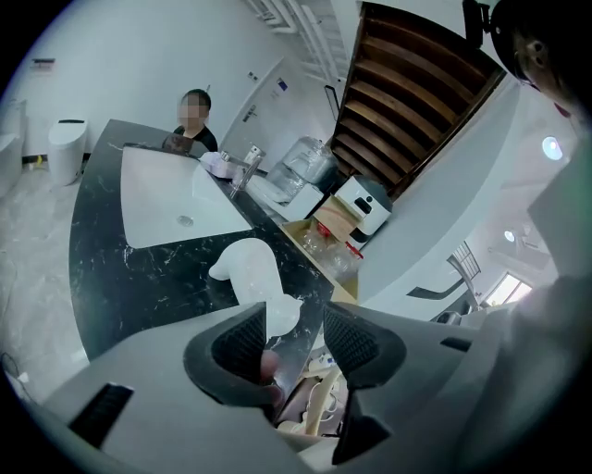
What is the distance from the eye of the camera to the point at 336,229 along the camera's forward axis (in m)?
1.038

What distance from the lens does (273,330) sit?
0.179 meters

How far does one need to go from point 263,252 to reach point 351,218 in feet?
3.084

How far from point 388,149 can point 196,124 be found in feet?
6.859

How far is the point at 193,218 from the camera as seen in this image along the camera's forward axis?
11.52 inches

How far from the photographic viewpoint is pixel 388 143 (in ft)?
4.811

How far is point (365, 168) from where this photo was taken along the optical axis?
203.5 centimetres

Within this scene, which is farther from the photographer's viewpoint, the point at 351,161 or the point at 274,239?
the point at 351,161

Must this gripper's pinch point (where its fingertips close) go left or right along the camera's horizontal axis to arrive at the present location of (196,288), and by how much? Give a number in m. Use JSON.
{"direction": "left", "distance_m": 0.151}

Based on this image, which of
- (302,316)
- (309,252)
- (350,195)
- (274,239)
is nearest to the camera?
(302,316)

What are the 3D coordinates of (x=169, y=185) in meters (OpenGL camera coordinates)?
(-0.342, 0.138, -0.295)

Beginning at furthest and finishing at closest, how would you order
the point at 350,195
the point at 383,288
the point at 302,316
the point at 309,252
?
the point at 350,195 → the point at 309,252 → the point at 383,288 → the point at 302,316

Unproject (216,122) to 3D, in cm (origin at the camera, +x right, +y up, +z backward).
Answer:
(-119.6, 174.0, -162.8)

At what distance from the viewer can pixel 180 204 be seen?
0.291 meters

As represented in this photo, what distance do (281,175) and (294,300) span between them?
1.518 meters

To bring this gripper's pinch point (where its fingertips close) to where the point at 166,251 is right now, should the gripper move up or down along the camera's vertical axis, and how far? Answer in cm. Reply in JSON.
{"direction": "up", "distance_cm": 3.0}

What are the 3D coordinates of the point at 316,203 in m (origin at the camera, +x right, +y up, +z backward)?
(0.166, 0.255, -1.053)

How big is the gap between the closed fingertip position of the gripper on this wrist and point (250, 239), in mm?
145

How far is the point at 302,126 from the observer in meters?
2.916

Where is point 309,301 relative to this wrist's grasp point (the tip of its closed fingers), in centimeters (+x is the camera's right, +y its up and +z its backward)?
(2.6, -10.1, -20.4)

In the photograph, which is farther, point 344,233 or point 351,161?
point 351,161

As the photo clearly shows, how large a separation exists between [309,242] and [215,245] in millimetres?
783

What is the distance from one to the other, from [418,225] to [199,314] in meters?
1.077

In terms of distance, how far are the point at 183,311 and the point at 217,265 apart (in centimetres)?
8.2

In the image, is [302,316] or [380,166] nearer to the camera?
[302,316]

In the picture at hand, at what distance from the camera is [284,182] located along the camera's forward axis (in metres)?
1.511

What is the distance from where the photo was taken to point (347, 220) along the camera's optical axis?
102.4 centimetres
